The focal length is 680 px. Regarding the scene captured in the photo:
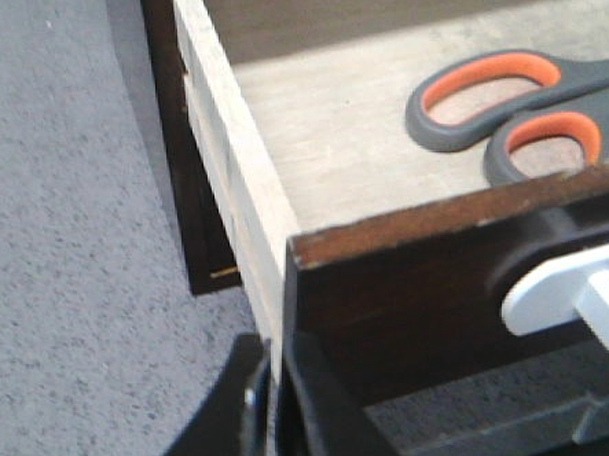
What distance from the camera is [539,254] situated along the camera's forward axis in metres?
0.166

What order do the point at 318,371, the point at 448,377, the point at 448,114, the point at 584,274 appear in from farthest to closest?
1. the point at 448,114
2. the point at 448,377
3. the point at 584,274
4. the point at 318,371

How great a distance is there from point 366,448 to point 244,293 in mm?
294

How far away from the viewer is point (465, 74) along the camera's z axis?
0.295 meters

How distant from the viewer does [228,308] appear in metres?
0.364

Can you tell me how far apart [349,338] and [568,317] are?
0.198 ft

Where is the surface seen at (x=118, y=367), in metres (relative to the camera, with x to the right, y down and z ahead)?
(-0.092, 0.069, 0.338)

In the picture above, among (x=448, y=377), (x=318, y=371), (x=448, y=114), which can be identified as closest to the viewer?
(x=318, y=371)

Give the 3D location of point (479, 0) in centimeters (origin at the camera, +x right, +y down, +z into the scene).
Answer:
(8.8, -11.5, 34.4)

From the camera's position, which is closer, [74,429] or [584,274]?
[584,274]

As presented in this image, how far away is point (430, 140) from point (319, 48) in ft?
0.260

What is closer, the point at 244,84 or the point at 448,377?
the point at 448,377

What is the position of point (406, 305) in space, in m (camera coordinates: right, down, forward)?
(0.024, 0.019, 0.165)

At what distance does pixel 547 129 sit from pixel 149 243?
0.227 meters

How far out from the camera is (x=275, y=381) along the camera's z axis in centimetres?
10.2

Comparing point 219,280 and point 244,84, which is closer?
point 244,84

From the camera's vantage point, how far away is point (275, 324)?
185 mm

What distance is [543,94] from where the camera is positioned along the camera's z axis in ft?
0.925

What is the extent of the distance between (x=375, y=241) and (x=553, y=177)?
0.150 feet

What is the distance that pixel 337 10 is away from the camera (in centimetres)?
33.6

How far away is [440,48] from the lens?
0.318 m

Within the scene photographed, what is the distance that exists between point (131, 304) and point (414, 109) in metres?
0.186

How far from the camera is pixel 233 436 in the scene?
0.268 ft
